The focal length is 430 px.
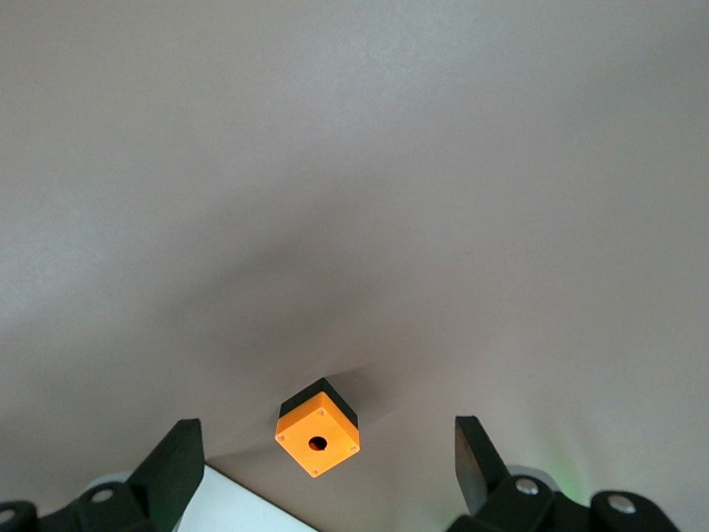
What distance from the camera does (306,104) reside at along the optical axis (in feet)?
1.465

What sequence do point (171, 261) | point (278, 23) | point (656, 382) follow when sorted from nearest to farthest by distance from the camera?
point (278, 23) → point (171, 261) → point (656, 382)

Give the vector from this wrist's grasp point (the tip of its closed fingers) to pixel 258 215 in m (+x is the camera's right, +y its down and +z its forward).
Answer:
(-0.100, -0.118, 0.318)

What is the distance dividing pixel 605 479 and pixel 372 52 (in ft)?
2.163

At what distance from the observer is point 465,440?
13.2cm

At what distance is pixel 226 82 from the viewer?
1.435ft

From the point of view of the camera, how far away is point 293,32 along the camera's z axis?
16.73 inches

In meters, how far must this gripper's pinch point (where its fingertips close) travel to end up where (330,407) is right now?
0.364

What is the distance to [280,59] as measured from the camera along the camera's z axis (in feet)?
1.418

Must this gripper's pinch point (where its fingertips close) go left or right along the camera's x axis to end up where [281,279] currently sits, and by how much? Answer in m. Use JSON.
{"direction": "left", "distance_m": 0.078}

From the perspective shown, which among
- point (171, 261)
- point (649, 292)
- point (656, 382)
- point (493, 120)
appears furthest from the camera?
point (656, 382)

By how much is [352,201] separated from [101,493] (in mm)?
403

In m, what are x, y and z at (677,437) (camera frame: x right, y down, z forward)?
(0.453, 0.240, 0.601)

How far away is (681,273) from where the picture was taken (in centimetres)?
52.1

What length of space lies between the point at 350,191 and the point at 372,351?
0.667ft

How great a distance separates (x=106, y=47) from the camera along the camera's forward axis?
423 mm

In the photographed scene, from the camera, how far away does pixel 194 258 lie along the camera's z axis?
0.495 m

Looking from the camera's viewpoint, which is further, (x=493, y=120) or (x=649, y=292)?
(x=649, y=292)

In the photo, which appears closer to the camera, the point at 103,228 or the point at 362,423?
the point at 103,228

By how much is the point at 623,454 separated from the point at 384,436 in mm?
346

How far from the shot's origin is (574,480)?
61.9cm

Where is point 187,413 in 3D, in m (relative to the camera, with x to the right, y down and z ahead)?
(-0.222, 0.192, 0.559)

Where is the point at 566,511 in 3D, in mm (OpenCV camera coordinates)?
(50, 58, 101)

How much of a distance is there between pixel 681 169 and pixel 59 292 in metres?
0.733

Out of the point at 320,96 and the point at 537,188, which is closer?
the point at 320,96

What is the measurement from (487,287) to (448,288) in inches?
1.92

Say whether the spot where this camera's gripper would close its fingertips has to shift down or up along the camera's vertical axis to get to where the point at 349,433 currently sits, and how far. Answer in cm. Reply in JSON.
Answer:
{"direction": "down", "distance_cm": 13.8}
